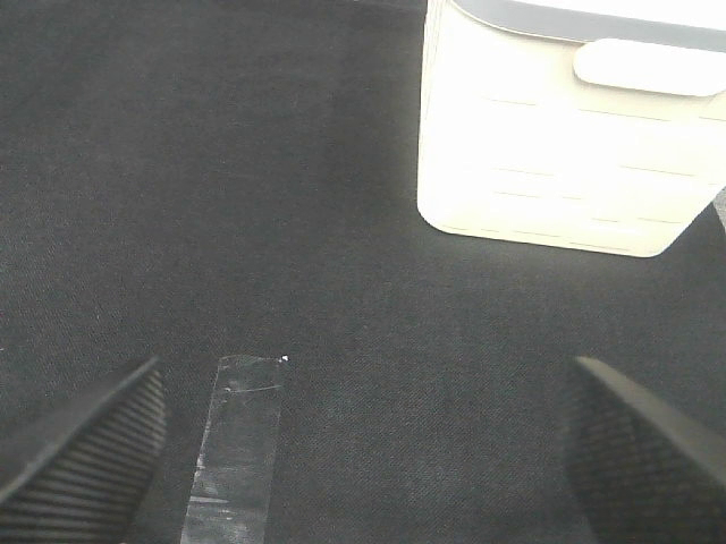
The distance of the white bin near [567, 149] from the spot at pixel [159, 481] is about 12.8 inches.
Checking the white bin near [567, 149] against the spot at pixel [636, 442], the farther from the camera turns out to be the white bin near [567, 149].
Measured from the camera, the spot at pixel [166, 524] is 12.2 inches away.
The camera is separated from the spot at pixel [159, 481] by 12.8 inches.
The depth at the spot at pixel [365, 240] is 17.9 inches.
Of the spot at pixel [522, 18] and the spot at pixel [583, 145], the more distant from the viewpoint is the spot at pixel [583, 145].
The spot at pixel [647, 42] is at a depth of 12.1 inches.
